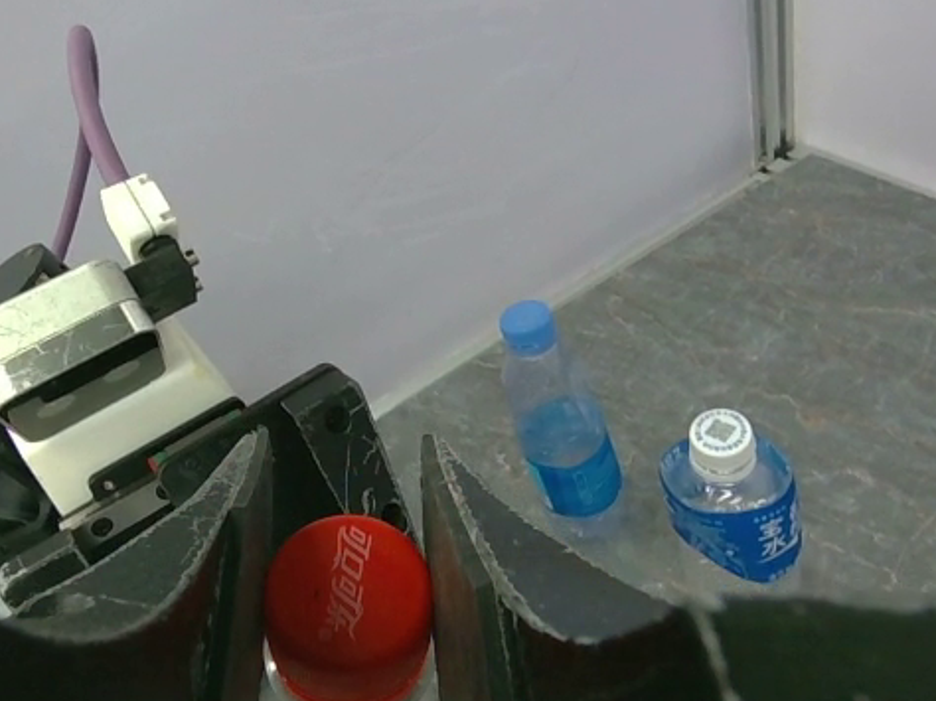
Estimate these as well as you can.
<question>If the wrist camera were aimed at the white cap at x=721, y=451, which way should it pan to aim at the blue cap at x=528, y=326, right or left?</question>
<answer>left</answer>
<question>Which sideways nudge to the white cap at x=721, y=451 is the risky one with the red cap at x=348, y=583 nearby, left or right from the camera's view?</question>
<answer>left</answer>
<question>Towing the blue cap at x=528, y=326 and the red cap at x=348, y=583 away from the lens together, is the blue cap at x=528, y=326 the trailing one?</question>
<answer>no</answer>
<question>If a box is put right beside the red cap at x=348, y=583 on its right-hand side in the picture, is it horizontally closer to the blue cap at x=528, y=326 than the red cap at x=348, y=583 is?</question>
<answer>yes</answer>
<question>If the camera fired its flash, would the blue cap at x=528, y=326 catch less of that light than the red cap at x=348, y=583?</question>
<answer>yes</answer>
